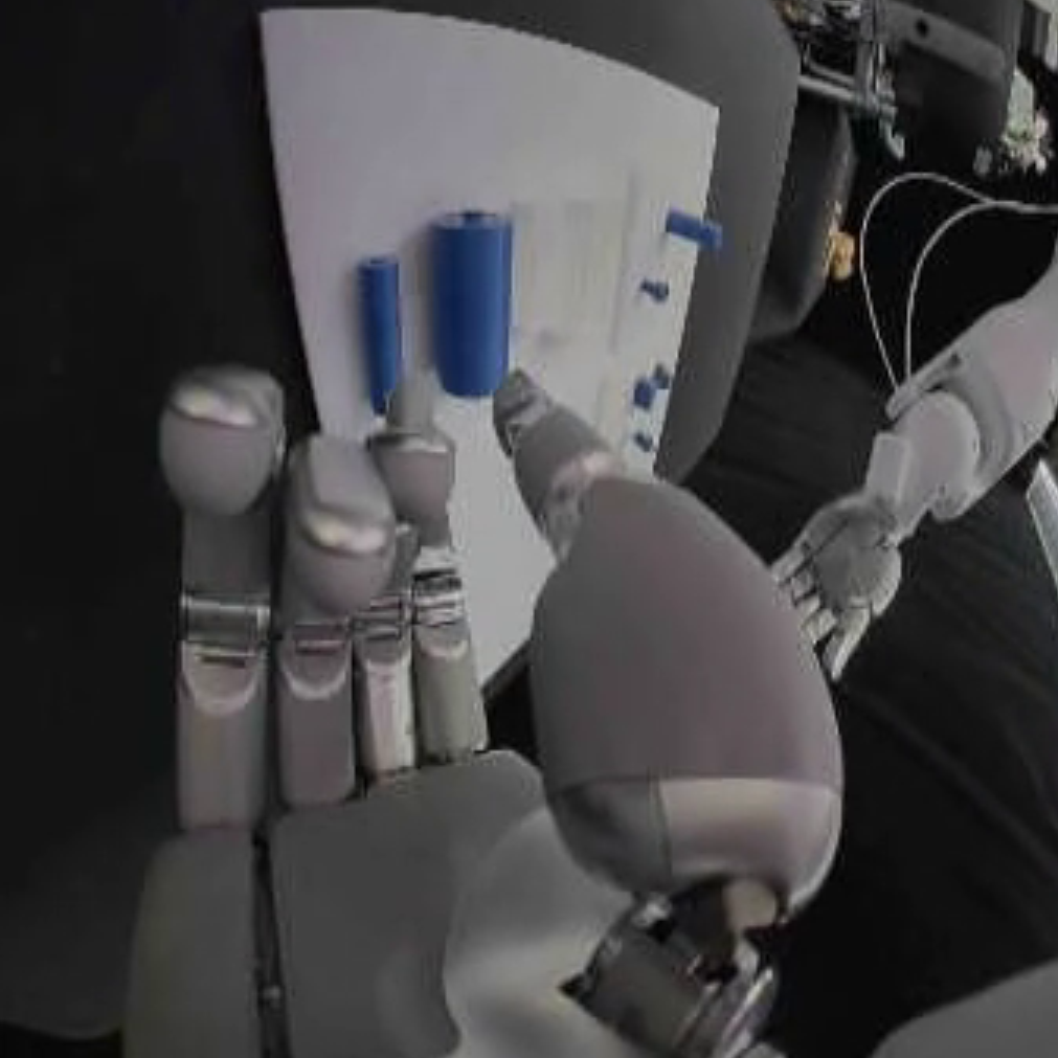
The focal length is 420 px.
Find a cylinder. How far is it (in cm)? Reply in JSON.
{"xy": [472, 249], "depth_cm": 14.1}
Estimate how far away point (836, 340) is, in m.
2.212
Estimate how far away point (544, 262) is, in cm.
20.9
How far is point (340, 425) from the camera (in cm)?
16.7
